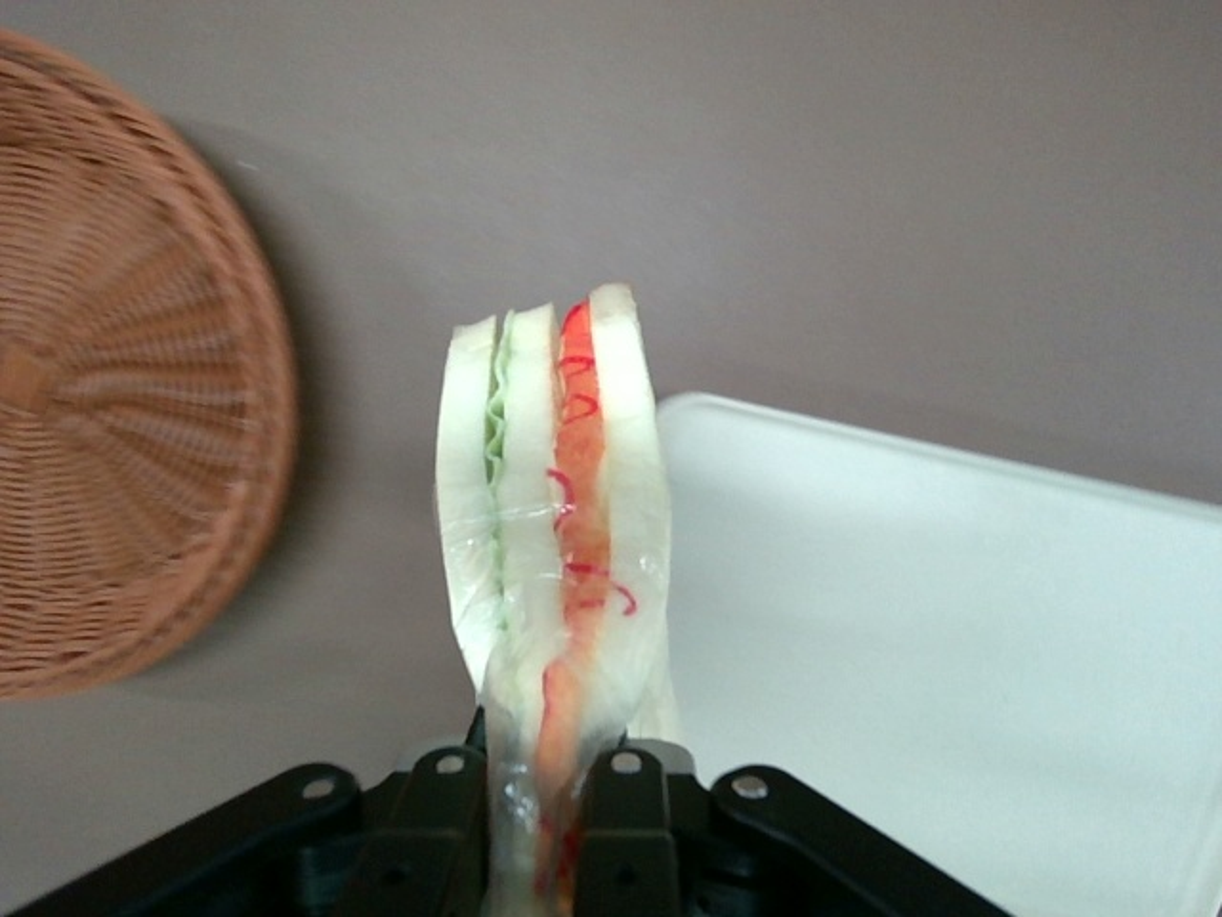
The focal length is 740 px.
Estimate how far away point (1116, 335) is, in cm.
37.0
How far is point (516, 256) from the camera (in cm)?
36.5
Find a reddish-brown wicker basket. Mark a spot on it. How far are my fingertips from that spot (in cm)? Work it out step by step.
Where the fingertips would meet: pixel (561, 706), depth ≈ 16.3 cm
Reddish-brown wicker basket: pixel (149, 411), depth ≈ 36.2 cm
Forward = object depth - fingertip depth = 36.2 - 16.3 = 19.9 cm
Right of the fingertips ≈ -21.7 cm
Down from the fingertips ≈ -8.0 cm
Distance = √(forward² + right² + down²) = √(19.9² + (-21.7)² + (-8.0)²) = 30.5 cm
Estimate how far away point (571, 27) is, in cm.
34.8
